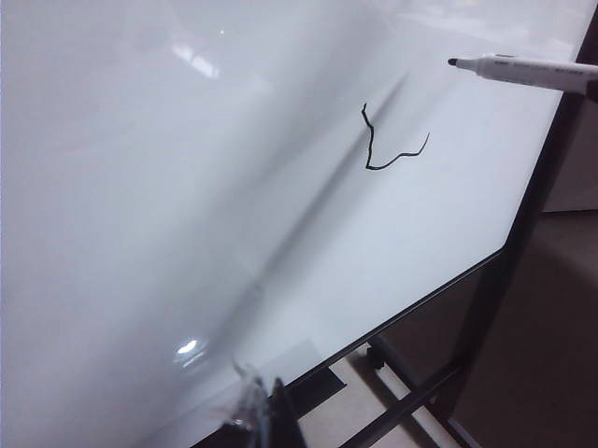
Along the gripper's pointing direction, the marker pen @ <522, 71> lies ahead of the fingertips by 191 mm.
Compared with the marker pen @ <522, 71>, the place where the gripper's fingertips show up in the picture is lower.
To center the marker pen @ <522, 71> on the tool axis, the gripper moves 130 mm right and 38 mm up.
